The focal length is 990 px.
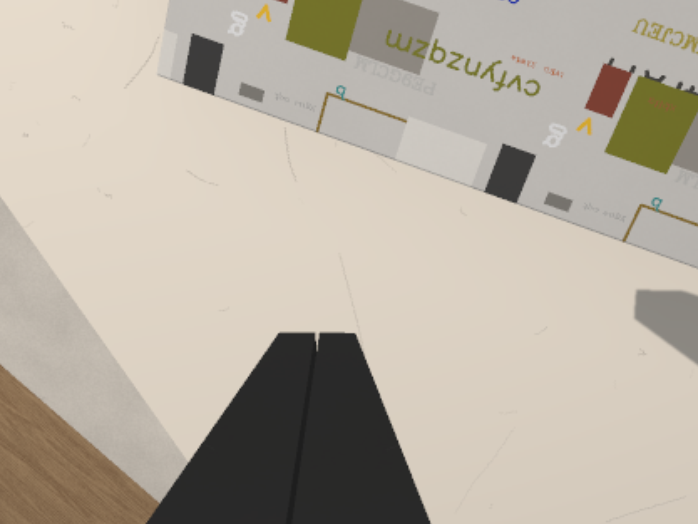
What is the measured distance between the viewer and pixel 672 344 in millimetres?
243

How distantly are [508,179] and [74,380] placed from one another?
0.510 ft

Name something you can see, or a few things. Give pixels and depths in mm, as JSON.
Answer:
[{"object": "box", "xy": [608, 7], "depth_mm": 185}]

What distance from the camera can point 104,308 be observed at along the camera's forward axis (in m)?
0.281

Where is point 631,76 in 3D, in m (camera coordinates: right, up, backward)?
(0.055, 0.036, -0.191)

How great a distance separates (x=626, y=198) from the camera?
8.01 inches

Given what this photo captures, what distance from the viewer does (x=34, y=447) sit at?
4.069ft

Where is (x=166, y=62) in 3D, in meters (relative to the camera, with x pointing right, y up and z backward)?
(-0.039, 0.043, -0.214)

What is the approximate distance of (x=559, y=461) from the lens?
10.59 inches

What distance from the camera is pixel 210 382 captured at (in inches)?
11.23

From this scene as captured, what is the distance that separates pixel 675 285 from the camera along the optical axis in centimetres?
23.4

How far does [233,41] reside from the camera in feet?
0.680
